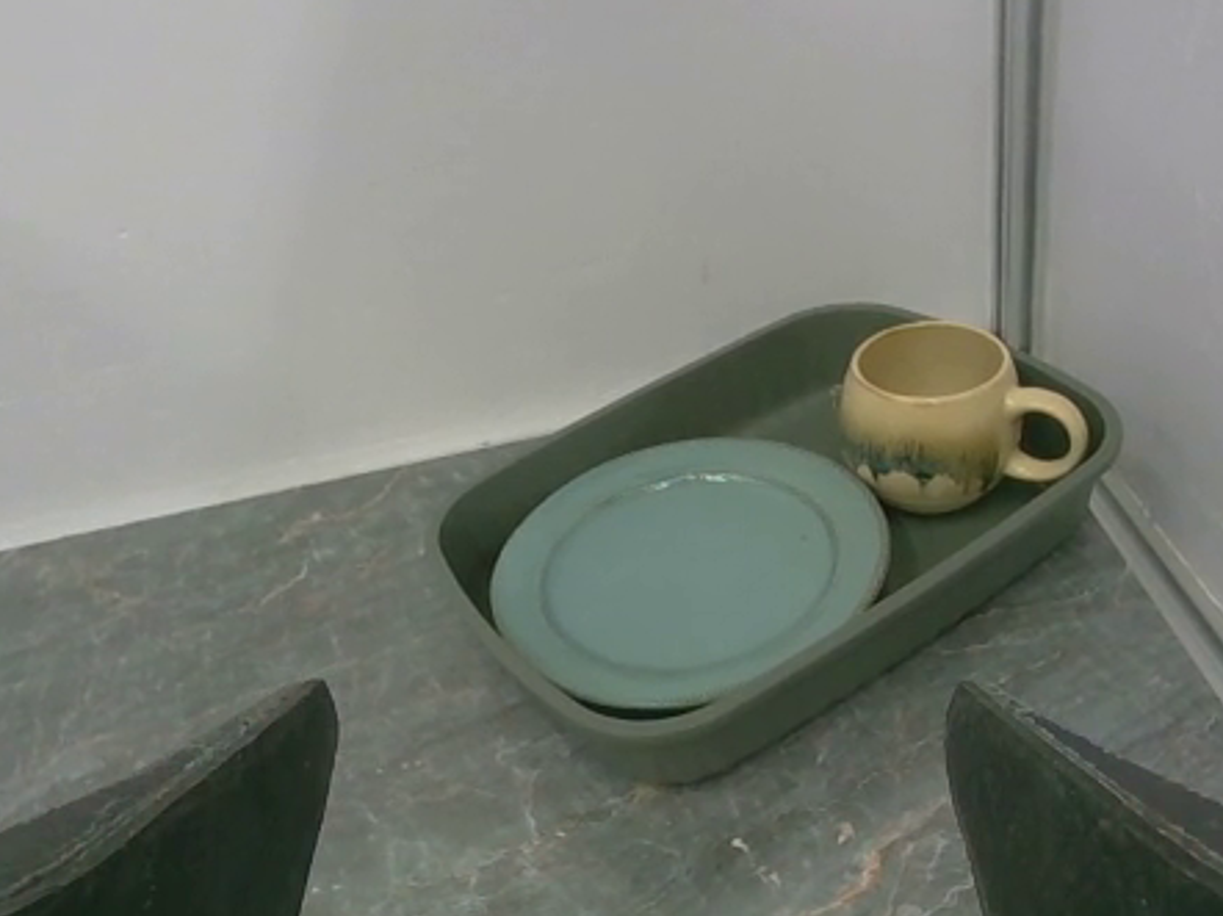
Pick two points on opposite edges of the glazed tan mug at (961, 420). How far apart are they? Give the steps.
Actual size ≈ 10.6 cm
Endpoints: (931, 321), (984, 493)
Size in pixels = √((984 - 931)² + (493 - 321)²) = 180 px
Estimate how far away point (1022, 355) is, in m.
0.613
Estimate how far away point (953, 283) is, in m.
0.779
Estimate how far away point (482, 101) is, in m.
0.672
